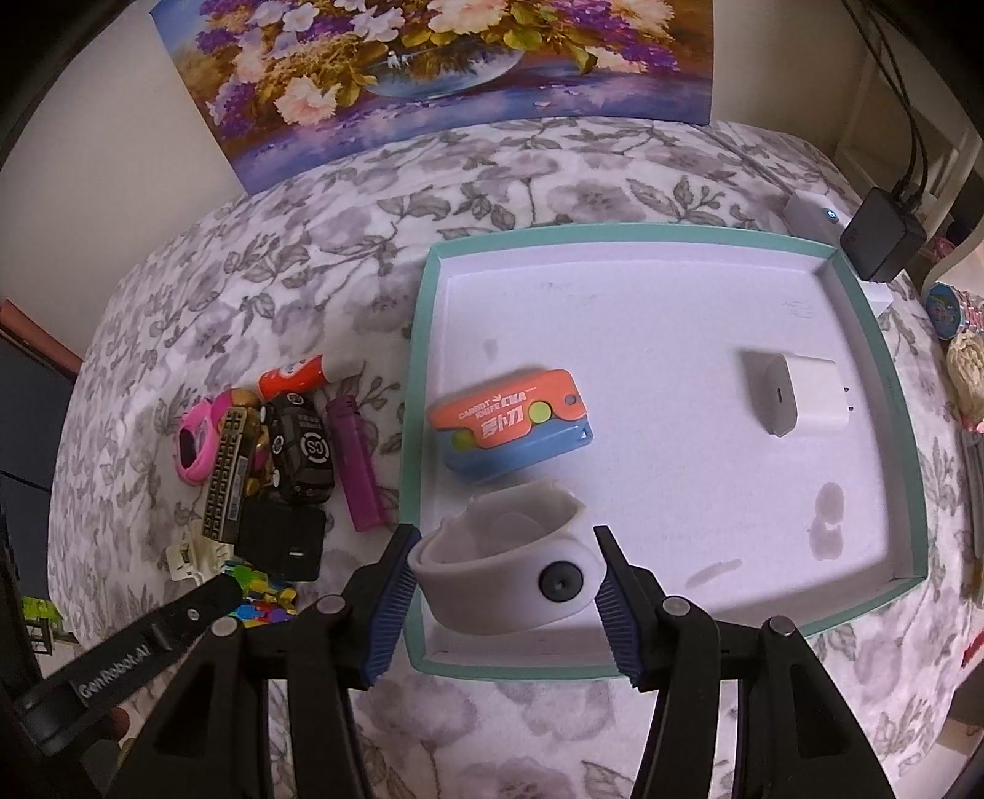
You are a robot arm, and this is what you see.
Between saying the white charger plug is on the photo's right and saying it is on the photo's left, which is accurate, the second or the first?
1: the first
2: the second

1

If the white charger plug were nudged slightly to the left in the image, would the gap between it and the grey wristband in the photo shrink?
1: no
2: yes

2

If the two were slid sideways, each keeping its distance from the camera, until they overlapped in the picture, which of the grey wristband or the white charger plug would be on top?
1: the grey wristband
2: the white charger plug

1

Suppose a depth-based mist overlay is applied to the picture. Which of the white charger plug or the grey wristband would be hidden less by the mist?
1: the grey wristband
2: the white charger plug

1

